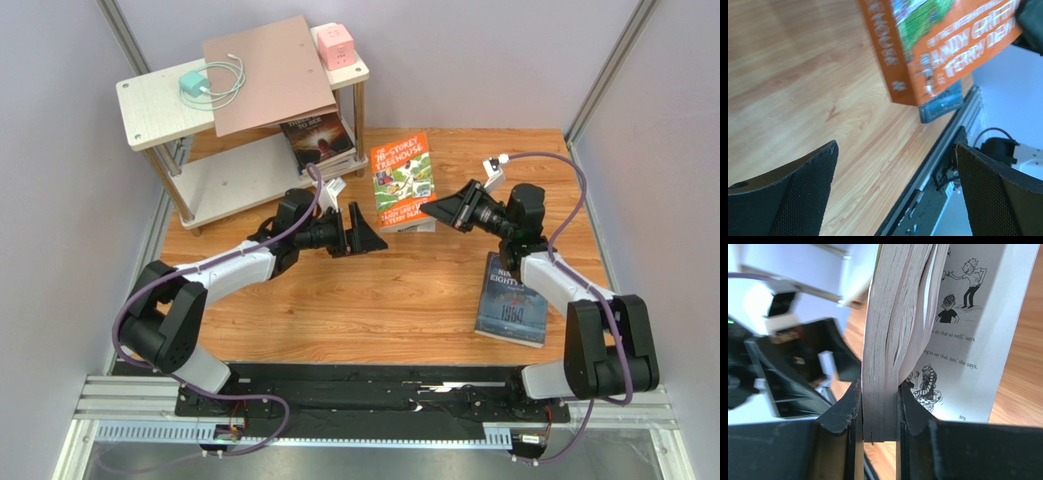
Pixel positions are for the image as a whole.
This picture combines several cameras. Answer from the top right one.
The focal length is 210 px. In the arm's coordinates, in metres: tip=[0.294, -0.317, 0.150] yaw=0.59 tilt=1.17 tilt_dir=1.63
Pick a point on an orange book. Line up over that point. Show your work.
Orange book: at (930, 44)
Where the gripper would land: (800, 138)
Error right in the picture: about -0.003 m
Error up in the picture: about 0.065 m
Picture right, in the arm's axes = (cos(yaw), sin(yaw)) = (cos(0.59), sin(0.59)) = (0.831, 0.556)
Picture up, in the arm's axes = (-sin(yaw), cos(yaw)) = (-0.556, 0.831)
Move = error right * picture right + error up * picture up = -0.003 * (0.831, 0.556) + 0.065 * (-0.556, 0.831) = (-0.039, 0.052) m
New position = tip + move = (0.294, -0.317) + (-0.039, 0.052) = (0.255, -0.265) m
Distance to move = sqrt((-0.039)^2 + 0.052^2) = 0.065 m
Already lined up (within 0.02 m)? 0.065 >= 0.02, so no
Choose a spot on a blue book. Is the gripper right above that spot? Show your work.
Blue book: at (940, 102)
Where the gripper would land: (800, 138)
Error right in the picture: about 0.302 m
Error up in the picture: about 0.072 m
Picture right, in the arm's axes = (cos(yaw), sin(yaw)) = (cos(0.59), sin(0.59)) = (0.831, 0.556)
Picture up, in the arm's axes = (-sin(yaw), cos(yaw)) = (-0.556, 0.831)
Move = error right * picture right + error up * picture up = 0.302 * (0.831, 0.556) + 0.072 * (-0.556, 0.831) = (0.211, 0.228) m
New position = tip + move = (0.294, -0.317) + (0.211, 0.228) = (0.505, -0.089) m
Distance to move = sqrt(0.211^2 + 0.228^2) = 0.311 m
Lined up (within 0.02 m)? 0.311 >= 0.02, so no
